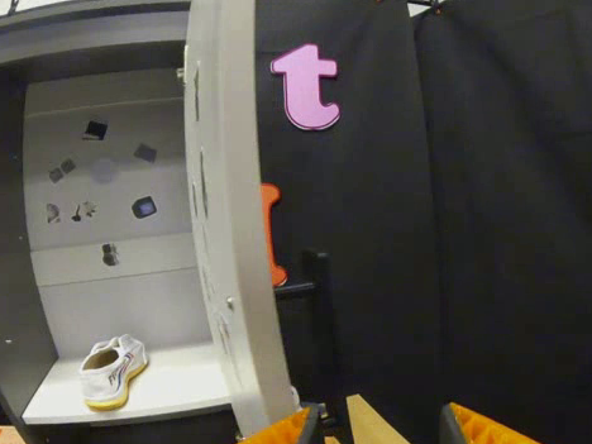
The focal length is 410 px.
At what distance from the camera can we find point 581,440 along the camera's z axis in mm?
745

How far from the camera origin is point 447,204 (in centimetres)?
125.6

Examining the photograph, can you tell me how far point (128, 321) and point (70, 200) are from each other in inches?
11.42

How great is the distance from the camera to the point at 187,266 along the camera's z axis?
79.6cm

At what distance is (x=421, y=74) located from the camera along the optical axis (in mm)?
1293

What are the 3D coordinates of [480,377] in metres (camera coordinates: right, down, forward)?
(0.567, 0.574, 1.139)

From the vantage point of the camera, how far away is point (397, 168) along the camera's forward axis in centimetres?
126.1

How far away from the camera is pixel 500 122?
1013 millimetres

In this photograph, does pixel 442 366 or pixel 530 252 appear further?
pixel 442 366

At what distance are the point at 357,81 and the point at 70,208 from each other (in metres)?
0.950

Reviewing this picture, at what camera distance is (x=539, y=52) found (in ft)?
2.762

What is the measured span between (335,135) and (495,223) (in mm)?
558

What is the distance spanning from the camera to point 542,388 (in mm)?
898

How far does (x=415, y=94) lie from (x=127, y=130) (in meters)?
0.930

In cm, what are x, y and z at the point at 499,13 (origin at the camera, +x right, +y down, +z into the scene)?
(54.5, -71.3, 95.5)

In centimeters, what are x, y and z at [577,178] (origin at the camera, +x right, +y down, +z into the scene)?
(63.8, -12.4, 79.2)

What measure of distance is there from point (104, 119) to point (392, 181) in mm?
862

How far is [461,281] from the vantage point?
3.971 feet

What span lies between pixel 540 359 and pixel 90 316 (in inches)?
42.98
